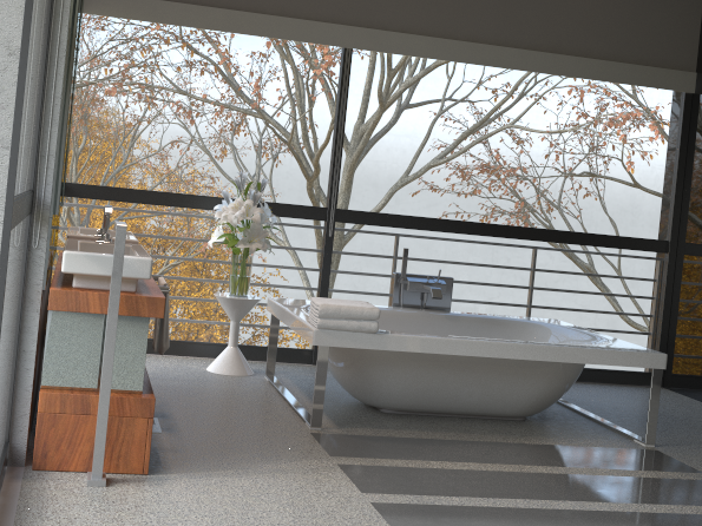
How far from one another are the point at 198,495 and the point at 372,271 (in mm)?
4899

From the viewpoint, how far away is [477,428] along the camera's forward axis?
5.74 meters

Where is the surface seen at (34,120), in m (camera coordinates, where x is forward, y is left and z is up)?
(3.62, 1.11, 0.50)

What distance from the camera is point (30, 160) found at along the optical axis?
3.53 meters

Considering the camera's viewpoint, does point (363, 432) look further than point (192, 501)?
Yes

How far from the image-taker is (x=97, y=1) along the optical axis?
21.7 ft

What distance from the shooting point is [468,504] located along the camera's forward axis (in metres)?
4.28

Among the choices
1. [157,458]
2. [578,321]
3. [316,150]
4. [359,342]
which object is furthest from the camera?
[316,150]

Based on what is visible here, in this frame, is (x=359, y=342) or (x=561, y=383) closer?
(x=359, y=342)

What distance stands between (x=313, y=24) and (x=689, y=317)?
11.1 ft

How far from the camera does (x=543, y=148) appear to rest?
9398mm

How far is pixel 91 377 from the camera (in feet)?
13.6

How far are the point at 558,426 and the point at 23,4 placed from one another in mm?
3748

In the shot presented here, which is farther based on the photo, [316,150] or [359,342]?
[316,150]

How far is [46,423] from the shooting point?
160 inches

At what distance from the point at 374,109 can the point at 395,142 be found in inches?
13.3

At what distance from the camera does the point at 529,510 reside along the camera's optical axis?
4.30 m

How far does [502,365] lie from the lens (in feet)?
18.8

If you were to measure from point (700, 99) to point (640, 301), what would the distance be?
8.60 ft

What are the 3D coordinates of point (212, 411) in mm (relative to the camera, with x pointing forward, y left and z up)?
(5455, 717, -765)

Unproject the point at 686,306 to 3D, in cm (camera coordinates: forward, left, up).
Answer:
(767, -241, -30)

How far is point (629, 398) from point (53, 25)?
4852mm

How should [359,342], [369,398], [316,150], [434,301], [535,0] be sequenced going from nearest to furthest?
[359,342]
[369,398]
[434,301]
[535,0]
[316,150]
